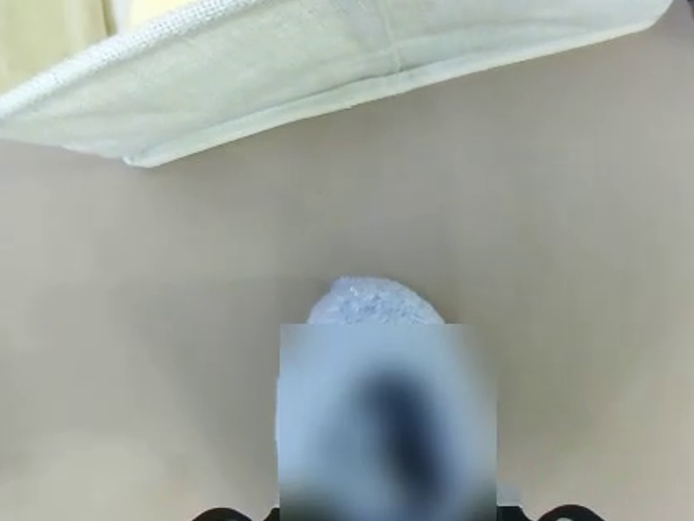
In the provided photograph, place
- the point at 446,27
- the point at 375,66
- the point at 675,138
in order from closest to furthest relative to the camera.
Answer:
the point at 446,27 < the point at 375,66 < the point at 675,138

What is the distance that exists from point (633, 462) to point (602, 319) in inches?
3.15

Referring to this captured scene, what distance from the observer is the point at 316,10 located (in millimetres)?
149

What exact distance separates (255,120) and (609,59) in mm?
166

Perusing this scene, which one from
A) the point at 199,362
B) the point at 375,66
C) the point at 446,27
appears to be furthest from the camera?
the point at 199,362

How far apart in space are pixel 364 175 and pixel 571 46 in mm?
114

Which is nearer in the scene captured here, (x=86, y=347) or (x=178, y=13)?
(x=178, y=13)

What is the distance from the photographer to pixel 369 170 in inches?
10.89

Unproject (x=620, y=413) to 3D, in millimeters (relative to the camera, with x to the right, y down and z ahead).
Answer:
(136, 76, 270)

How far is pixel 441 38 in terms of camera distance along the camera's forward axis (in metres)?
0.202

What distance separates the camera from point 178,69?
0.530 feet

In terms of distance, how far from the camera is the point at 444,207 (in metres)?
0.273

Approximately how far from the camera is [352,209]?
28.0 cm

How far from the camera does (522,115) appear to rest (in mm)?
263

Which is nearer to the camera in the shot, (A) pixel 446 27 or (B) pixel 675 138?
(A) pixel 446 27

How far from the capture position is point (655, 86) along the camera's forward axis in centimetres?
25.2

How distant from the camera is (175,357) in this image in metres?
0.301

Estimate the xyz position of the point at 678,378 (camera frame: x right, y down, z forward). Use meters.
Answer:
(0.165, 0.059, 0.264)

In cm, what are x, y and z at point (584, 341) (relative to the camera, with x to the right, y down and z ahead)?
(11.3, 3.8, 26.9)

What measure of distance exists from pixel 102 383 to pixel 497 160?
0.239 metres

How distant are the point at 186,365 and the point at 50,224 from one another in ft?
0.364

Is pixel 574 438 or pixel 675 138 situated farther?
pixel 574 438

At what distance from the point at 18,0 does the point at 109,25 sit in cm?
7.3
